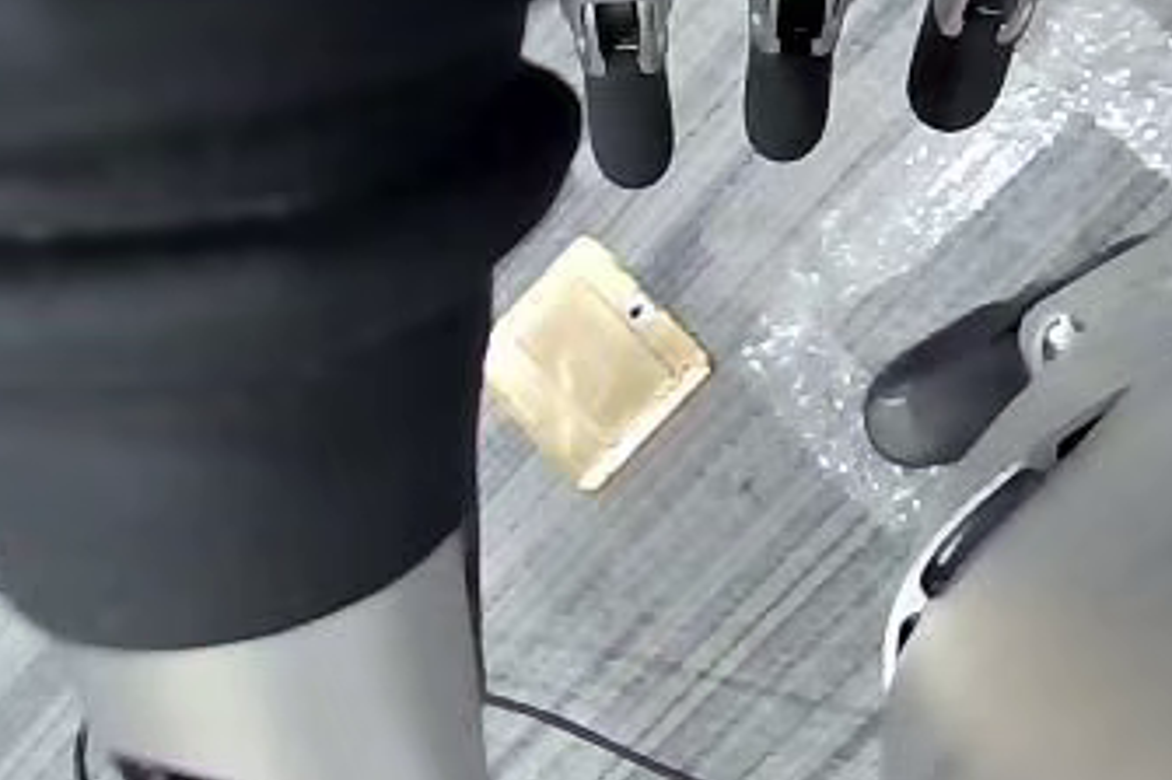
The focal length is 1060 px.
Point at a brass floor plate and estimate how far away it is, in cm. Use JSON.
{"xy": [592, 362], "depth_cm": 63.2}
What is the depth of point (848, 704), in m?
0.600
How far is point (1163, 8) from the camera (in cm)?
58.2
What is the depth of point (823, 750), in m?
0.601
